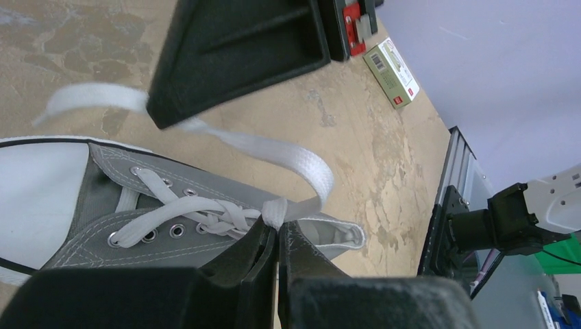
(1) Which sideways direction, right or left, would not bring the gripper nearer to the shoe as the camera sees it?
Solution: right
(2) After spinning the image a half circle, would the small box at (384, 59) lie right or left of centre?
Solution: left
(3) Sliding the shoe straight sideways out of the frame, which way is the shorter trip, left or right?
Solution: left
